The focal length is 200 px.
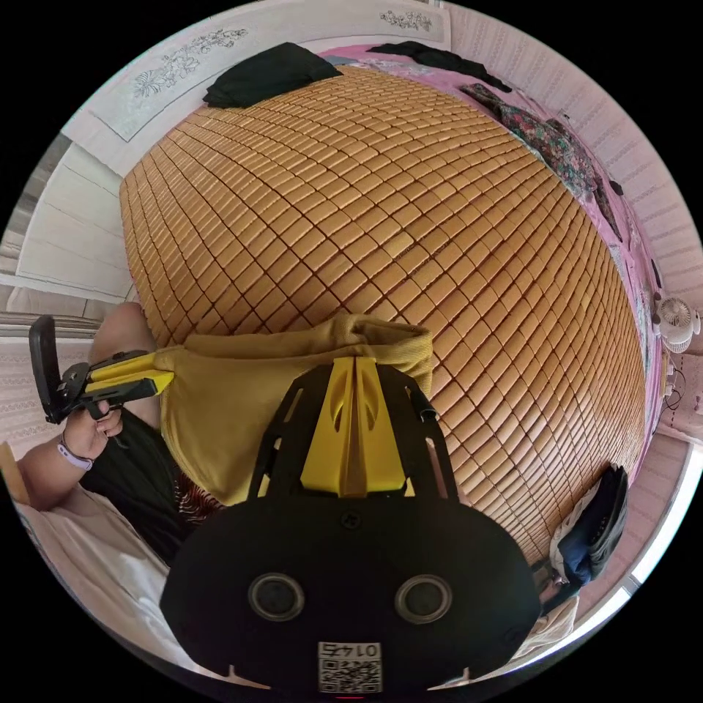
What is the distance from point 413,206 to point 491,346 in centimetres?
19.3

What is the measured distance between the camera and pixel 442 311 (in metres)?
0.211

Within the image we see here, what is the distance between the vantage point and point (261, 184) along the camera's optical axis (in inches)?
8.17

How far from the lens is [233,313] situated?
21.2 cm

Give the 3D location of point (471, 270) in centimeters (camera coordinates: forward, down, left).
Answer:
(20.5, -10.3, -14.3)

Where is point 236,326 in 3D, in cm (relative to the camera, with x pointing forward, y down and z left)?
(21.3, -3.6, 13.3)

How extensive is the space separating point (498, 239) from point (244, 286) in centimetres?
32.8

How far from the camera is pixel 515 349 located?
0.202 m

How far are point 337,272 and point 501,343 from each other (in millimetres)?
208

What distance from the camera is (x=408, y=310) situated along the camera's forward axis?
0.211 meters

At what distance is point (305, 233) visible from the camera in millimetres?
208

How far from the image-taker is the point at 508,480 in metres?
0.201

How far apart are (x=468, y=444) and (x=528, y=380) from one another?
0.372ft

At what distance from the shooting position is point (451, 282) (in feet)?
0.682

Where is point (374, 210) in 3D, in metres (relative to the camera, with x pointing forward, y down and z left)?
(0.208, -0.177, -0.028)

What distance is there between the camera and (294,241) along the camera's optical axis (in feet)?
0.684

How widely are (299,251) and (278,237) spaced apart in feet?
0.116

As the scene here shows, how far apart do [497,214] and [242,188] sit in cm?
36.4
